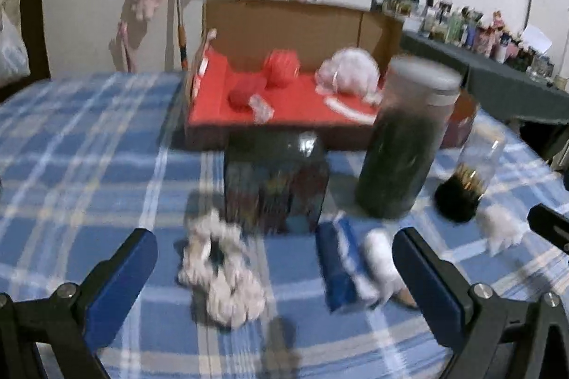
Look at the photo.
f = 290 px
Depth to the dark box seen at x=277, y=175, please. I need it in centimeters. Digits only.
18
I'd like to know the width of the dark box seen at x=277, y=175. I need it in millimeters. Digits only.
67
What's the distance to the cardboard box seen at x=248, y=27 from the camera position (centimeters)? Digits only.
47
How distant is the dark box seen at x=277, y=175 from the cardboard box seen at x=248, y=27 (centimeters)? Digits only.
37
